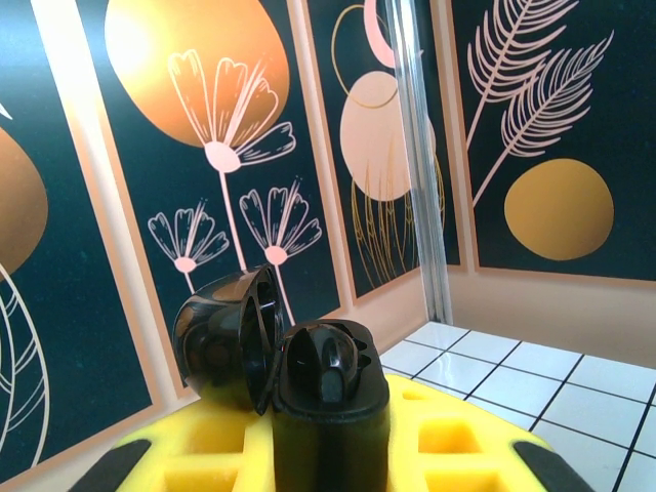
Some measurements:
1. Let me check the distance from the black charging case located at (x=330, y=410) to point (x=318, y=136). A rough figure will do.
I'd say 67 cm.
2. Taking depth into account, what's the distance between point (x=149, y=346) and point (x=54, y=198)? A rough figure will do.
Around 21 cm, point to point.
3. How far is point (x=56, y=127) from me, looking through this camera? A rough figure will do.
Point (x=56, y=127) sits about 44 cm away.
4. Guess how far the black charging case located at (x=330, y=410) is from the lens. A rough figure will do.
Around 6 cm.
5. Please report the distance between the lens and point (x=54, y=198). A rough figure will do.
About 44 cm from the camera.
